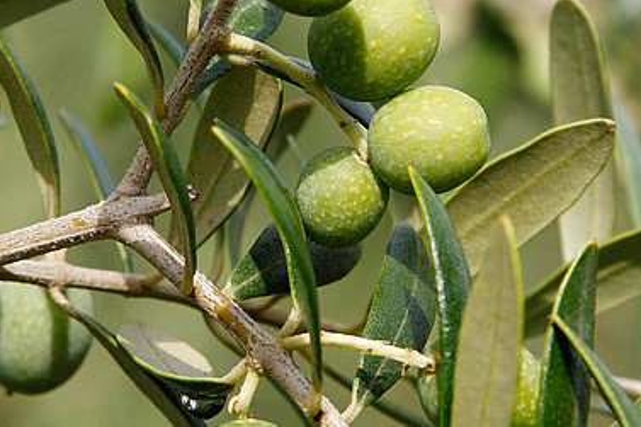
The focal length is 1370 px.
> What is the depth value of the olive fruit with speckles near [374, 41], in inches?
8.0 in
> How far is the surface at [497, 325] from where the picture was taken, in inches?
7.1 in
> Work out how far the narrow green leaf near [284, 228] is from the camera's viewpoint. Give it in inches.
7.3 in
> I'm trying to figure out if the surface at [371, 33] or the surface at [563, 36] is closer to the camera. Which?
the surface at [371, 33]
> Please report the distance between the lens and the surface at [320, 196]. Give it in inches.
8.2 in
